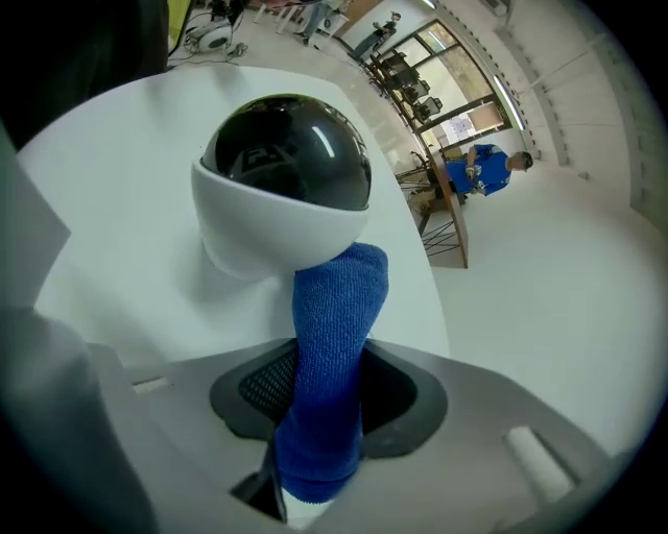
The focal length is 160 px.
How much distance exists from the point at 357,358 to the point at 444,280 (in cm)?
129.4

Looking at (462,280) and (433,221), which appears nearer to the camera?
(462,280)

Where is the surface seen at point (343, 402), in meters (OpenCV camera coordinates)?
(0.006, 0.081, 0.072)

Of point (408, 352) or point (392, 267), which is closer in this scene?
point (408, 352)

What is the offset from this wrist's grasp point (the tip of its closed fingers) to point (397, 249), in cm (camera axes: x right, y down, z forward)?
(11.1, -7.0, 13.6)

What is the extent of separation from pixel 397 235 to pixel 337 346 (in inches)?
8.52

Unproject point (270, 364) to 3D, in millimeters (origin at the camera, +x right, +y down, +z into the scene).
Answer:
(-31, 52, 67)

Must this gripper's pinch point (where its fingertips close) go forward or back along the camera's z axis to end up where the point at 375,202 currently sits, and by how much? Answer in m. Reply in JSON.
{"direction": "forward", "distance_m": 0.110}

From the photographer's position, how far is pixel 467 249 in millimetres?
1083

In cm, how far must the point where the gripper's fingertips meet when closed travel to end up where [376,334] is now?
11.5

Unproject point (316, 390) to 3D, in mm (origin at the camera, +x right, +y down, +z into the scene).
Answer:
(-9, 71, 72)

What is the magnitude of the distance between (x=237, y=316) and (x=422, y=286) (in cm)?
31.9

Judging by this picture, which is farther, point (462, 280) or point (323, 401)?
point (462, 280)

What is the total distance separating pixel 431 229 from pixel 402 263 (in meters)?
1.884

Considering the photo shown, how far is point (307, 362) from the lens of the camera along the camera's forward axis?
7.9 centimetres

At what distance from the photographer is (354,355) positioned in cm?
8.1

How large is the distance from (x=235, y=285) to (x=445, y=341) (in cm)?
58.0

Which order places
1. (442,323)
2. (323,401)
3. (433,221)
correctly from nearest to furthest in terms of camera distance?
(323,401) → (442,323) → (433,221)

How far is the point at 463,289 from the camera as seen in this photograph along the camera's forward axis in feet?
2.910

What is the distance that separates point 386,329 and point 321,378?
0.527 feet

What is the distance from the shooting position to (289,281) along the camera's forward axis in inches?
4.96

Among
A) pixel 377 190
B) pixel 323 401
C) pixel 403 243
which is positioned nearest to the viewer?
pixel 323 401

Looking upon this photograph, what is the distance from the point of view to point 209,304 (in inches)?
3.40

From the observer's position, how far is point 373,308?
0.099 metres

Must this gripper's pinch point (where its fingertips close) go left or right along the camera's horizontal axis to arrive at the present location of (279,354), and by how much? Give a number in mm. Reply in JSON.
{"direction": "left", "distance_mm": 23}

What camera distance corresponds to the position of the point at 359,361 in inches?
3.24

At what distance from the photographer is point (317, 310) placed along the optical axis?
9.3 centimetres
